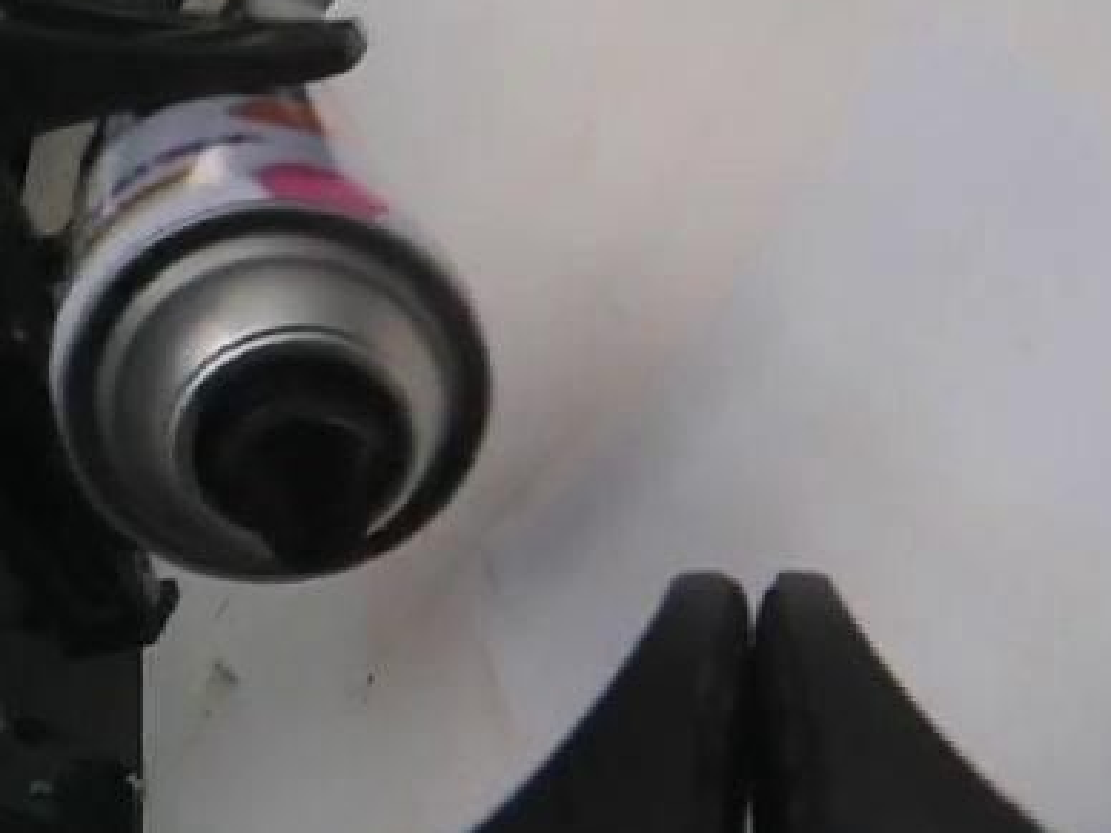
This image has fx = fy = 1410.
Which side of centre, left or right, is the only one the black nozzle is absent from? right
If a crop mistakenly cut the black nozzle out of the photo, which half was kept, left or right? right
